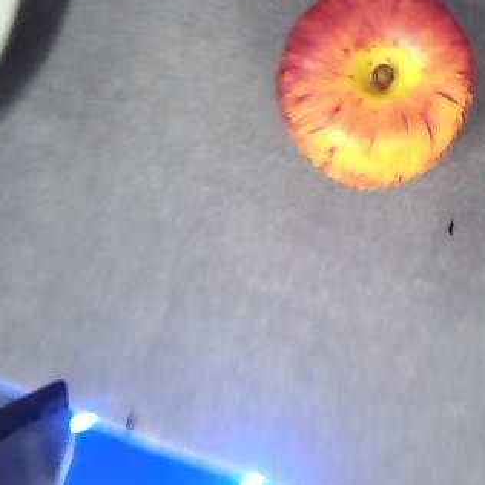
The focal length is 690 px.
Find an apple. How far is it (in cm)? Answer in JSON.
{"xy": [376, 66], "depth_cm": 23.0}
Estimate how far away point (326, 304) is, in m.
0.295
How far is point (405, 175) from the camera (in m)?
0.240
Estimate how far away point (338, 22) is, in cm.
22.8
